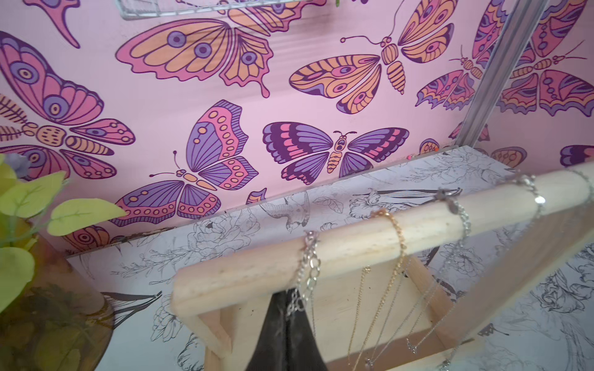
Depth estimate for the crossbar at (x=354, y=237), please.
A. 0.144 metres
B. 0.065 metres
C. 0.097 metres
C

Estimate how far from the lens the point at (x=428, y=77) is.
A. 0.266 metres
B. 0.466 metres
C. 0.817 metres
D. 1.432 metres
B

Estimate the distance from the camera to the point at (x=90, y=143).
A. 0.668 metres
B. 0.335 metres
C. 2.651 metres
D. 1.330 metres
B

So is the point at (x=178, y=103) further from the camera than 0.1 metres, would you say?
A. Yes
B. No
A

